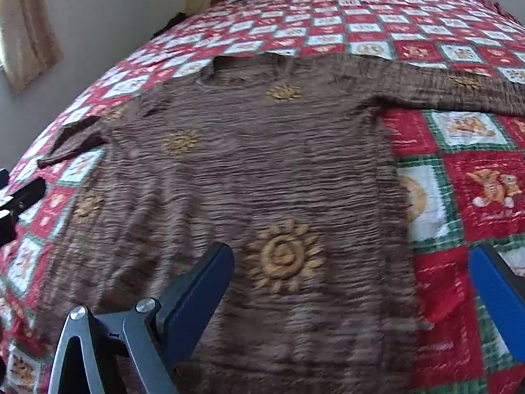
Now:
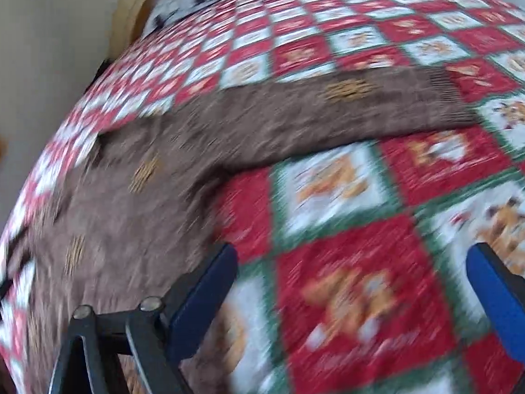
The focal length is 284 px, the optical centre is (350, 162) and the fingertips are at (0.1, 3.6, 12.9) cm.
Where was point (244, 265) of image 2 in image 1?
[417, 157]
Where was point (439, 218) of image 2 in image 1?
out of view
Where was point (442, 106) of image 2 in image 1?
out of view
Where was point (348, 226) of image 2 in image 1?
[488, 149]
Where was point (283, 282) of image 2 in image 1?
[451, 169]
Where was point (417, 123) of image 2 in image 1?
[518, 111]
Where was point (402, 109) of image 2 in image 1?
[507, 102]
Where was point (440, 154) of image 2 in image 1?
out of view
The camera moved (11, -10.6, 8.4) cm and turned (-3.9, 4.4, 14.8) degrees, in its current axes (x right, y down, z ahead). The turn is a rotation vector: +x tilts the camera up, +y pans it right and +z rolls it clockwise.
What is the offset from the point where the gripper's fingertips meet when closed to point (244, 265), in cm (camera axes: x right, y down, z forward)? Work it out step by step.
In image 1: (417, 157)
Lens distortion: too large to triangulate
Depth ≈ 17.5 cm
Right of the camera ≈ -7.2 cm
Down from the camera ≈ 7.0 cm
From the fingertips = (right, down, depth) - fingertips = (-7.2, 7.0, 17.5) - (0.1, 3.6, 12.9) = (-7.3, 3.4, 4.6) cm
Between the fingers? no
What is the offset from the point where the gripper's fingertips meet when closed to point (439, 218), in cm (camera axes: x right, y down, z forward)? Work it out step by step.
In image 1: out of view, so can't triangulate
Depth ≈ 17.6 cm
Right of the camera ≈ 5.8 cm
Down from the camera ≈ 3.6 cm
From the fingertips = (right, down, depth) - fingertips = (5.8, 3.6, 17.6) - (0.1, 3.6, 12.9) = (5.7, 0.0, 4.7) cm
Between the fingers? no
